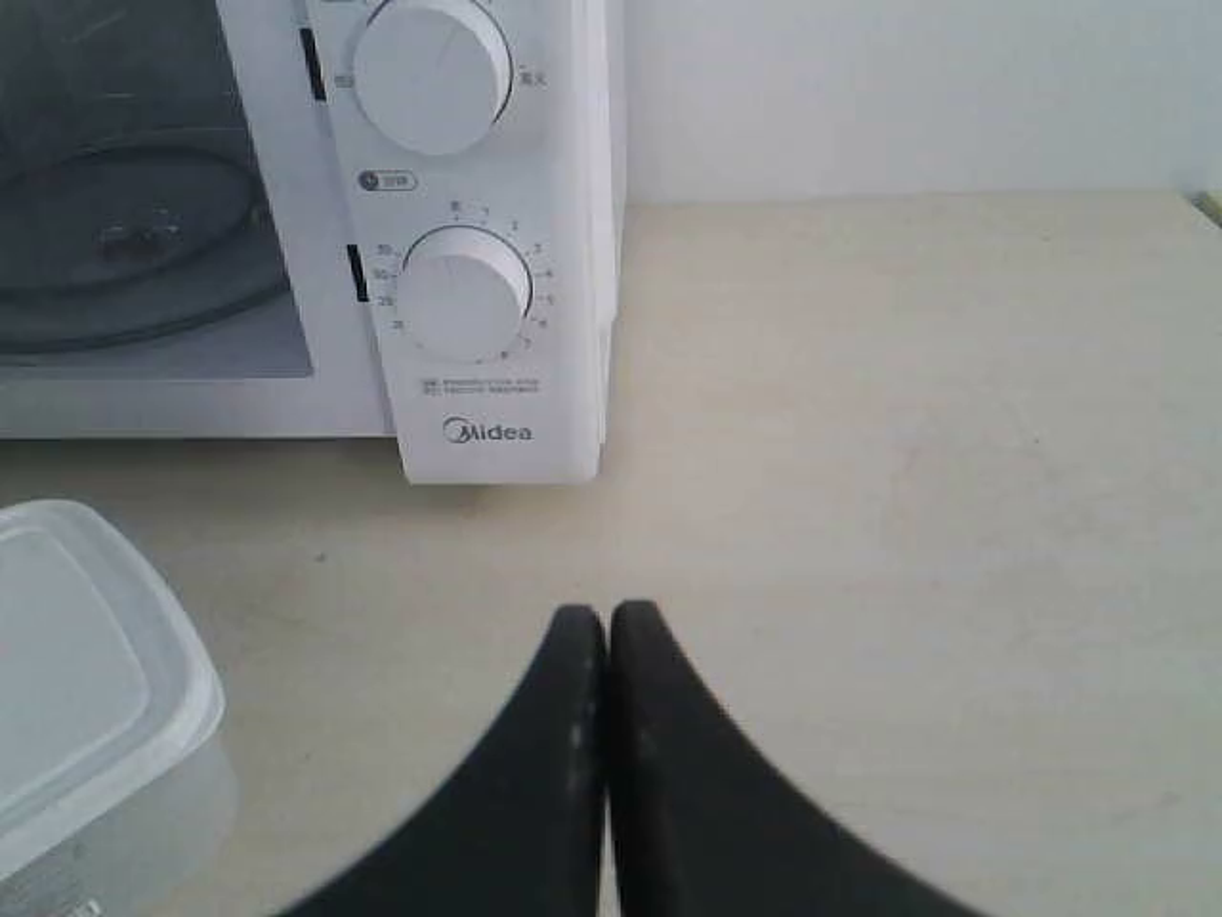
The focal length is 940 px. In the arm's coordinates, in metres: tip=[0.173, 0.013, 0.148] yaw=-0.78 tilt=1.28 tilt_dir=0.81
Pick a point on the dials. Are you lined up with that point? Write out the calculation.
Dials: at (463, 291)
Spot straight below the gripper: below the picture
Error right in the picture ≈ -0.051 m
Error up in the picture ≈ 0.211 m
Picture right, in the arm's axes = (cos(yaw), sin(yaw)) = (cos(-0.78), sin(-0.78)) = (0.711, -0.703)
Picture up, in the arm's axes = (-sin(yaw), cos(yaw)) = (0.703, 0.711)
Move = error right * picture right + error up * picture up = -0.051 * (0.711, -0.703) + 0.211 * (0.703, 0.711) = (0.112, 0.186) m
Goal = tip + move = (0.173, 0.013) + (0.112, 0.186) = (0.285, 0.199) m
Length of the move = sqrt(0.112^2 + 0.186^2) = 0.217 m
Lined up (within 0.02 m)? 0.217 >= 0.02, so no
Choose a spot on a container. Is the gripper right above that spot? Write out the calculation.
Container: at (88, 686)
Spot straight below the gripper: below the picture
Error right in the picture ≈ -0.147 m
Error up in the picture ≈ 0.090 m
Picture right, in the arm's axes = (cos(yaw), sin(yaw)) = (cos(-0.78), sin(-0.78)) = (0.711, -0.703)
Picture up, in the arm's axes = (-sin(yaw), cos(yaw)) = (0.703, 0.711)
Move = error right * picture right + error up * picture up = -0.147 * (0.711, -0.703) + 0.090 * (0.703, 0.711) = (-0.041, 0.167) m
Goal = tip + move = (0.173, 0.013) + (-0.041, 0.167) = (0.132, 0.180) m
Length of the move = sqrt((-0.041)^2 + 0.167^2) = 0.172 m
Lined up (within 0.02 m)? 0.172 >= 0.02, so no
